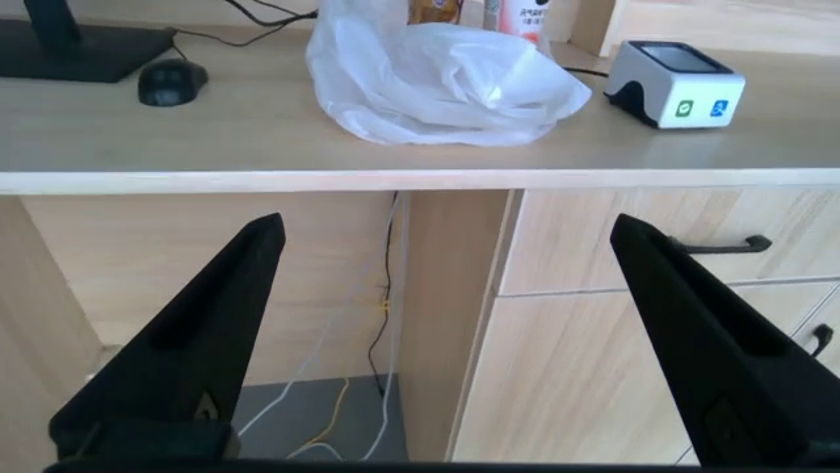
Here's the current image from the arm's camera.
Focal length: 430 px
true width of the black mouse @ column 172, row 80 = 63 mm.
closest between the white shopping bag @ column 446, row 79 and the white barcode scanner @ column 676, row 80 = The white shopping bag.
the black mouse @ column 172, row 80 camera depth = 405 mm.
